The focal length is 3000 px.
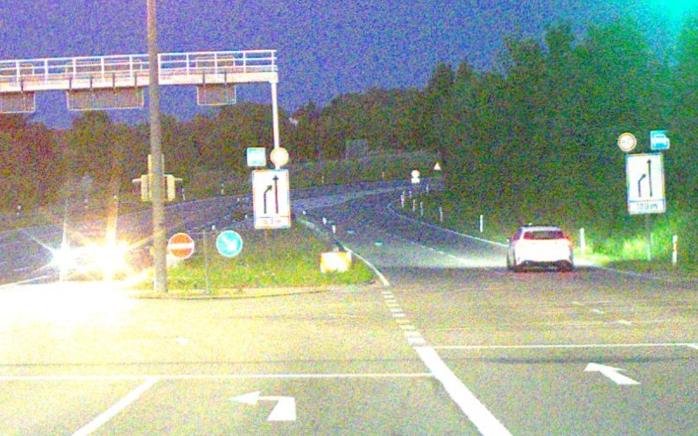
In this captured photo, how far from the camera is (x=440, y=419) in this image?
1066 inches

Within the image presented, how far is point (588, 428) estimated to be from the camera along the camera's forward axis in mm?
25803

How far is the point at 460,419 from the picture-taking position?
88.9 feet

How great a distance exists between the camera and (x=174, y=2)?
238 ft
